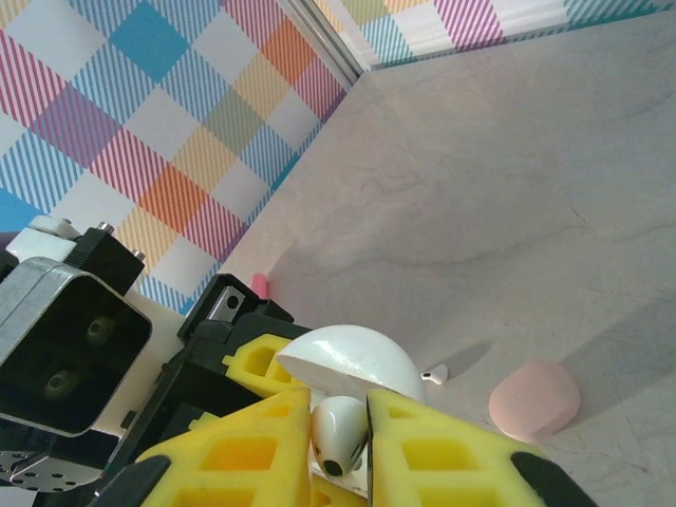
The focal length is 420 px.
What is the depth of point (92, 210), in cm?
64.6
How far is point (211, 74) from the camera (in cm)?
70.8
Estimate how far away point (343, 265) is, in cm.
51.8
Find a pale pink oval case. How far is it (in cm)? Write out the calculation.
Location: (534, 397)
Endpoints: (498, 428), (571, 376)
Apparent size = sqrt((571 - 498)^2 + (428 - 376)^2) = 90 px
Actual size ≈ 5.9 cm
Depth = focal length * actual size / apparent size = 420 * 5.9 / 90 = 27.5 cm
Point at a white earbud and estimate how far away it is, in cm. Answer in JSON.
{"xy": [340, 431], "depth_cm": 8.0}
